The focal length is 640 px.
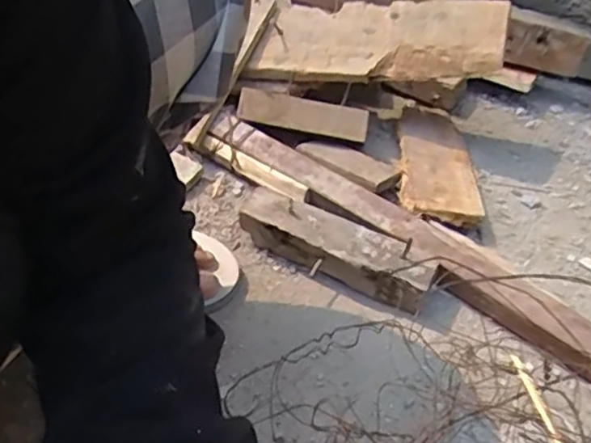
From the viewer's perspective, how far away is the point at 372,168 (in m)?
0.726

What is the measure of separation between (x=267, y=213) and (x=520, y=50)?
48.0 centimetres

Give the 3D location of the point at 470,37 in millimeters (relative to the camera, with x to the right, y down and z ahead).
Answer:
(199, -210, 729)

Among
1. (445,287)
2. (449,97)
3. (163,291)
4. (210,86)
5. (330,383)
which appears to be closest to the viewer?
(163,291)

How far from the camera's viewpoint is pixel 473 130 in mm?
844

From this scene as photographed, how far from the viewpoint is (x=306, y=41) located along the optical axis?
79.6 centimetres

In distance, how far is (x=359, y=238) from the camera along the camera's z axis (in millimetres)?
619

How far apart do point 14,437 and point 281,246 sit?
0.950 feet

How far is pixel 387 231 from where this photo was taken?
0.633 meters

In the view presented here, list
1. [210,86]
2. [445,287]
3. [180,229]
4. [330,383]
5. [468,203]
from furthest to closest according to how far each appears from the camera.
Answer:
[468,203], [445,287], [330,383], [210,86], [180,229]

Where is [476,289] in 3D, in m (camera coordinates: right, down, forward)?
(0.170, 0.064, 0.600)

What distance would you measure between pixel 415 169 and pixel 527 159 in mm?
174

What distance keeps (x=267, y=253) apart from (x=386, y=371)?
174mm

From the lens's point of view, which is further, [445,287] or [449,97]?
[449,97]

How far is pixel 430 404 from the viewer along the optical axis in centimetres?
53.6

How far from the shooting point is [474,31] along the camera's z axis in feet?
2.420

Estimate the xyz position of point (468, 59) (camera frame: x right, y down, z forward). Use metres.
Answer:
(0.194, -0.182, 0.715)

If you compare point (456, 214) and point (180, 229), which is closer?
point (180, 229)

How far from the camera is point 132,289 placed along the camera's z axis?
0.280m

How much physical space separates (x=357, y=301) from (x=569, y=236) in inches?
9.92

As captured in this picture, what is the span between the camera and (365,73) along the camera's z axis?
75.7 centimetres

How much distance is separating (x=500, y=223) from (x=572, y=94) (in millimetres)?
326

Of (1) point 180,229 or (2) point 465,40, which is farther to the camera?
(2) point 465,40
